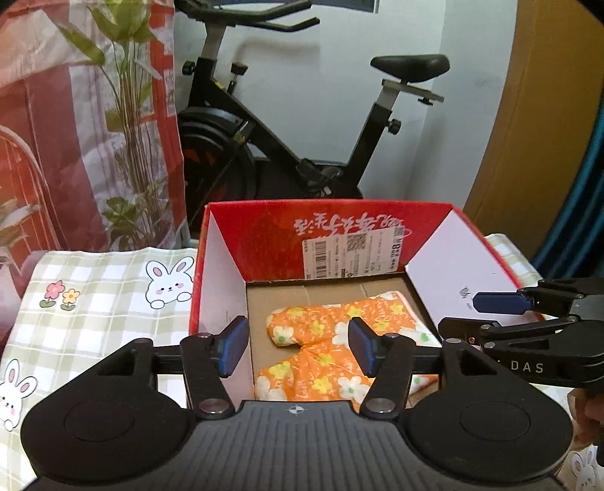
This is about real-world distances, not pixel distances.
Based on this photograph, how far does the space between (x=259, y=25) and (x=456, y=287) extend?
1.070 metres

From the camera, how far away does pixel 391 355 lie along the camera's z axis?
0.087 metres

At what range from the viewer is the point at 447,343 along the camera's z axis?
9.1 cm

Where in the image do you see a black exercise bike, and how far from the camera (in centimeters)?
[271, 143], 90.0 centimeters

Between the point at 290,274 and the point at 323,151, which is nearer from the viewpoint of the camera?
the point at 290,274

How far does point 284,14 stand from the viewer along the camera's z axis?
47.4 centimetres

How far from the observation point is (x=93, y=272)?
14.05 inches

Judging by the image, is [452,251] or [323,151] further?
[323,151]

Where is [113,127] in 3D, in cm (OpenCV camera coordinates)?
(-41.9, -29.2, 49.1)

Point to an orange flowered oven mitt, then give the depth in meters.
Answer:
(321,340), 0.287 meters

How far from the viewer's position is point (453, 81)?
747 mm

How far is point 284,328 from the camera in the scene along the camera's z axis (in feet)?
0.949

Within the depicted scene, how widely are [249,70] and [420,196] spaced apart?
0.881 m

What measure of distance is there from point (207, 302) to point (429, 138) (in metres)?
1.115

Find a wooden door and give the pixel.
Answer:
[529, 132]

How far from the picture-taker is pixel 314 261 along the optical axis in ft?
1.135

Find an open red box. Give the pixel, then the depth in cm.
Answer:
(264, 234), 31.0 cm

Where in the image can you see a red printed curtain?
[76, 132]

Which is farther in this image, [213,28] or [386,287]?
[213,28]

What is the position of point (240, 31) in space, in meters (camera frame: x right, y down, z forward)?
(-0.232, -0.908, 0.855)

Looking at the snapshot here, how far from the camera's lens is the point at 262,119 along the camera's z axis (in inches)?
42.89

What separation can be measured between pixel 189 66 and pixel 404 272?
88.5 cm
